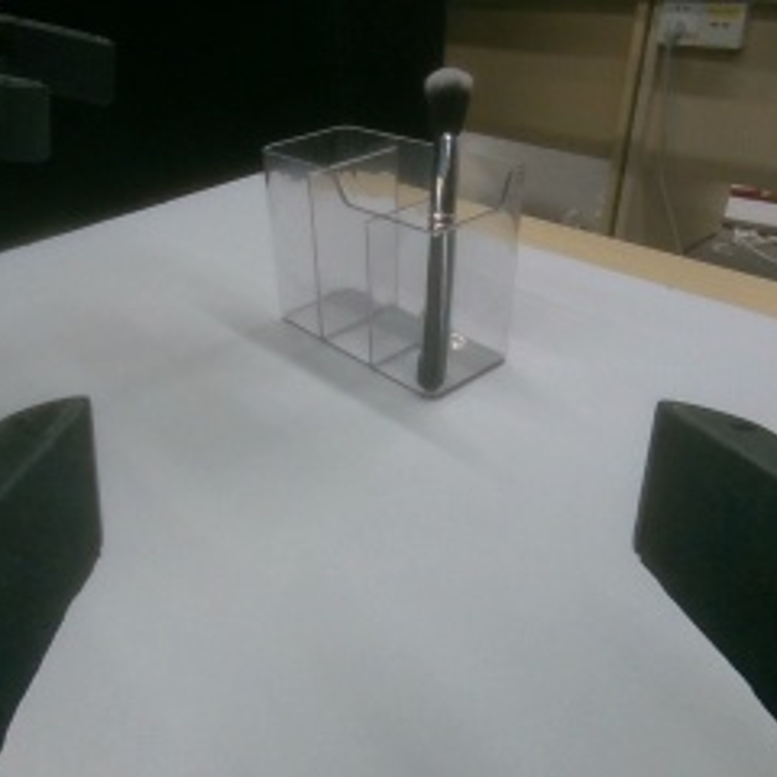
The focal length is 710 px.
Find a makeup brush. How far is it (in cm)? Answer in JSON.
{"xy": [448, 82], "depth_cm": 32.8}
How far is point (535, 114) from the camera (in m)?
1.727
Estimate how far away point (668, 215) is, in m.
1.643
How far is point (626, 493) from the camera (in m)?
0.281
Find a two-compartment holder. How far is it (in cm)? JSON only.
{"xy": [325, 234], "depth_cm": 35.4}
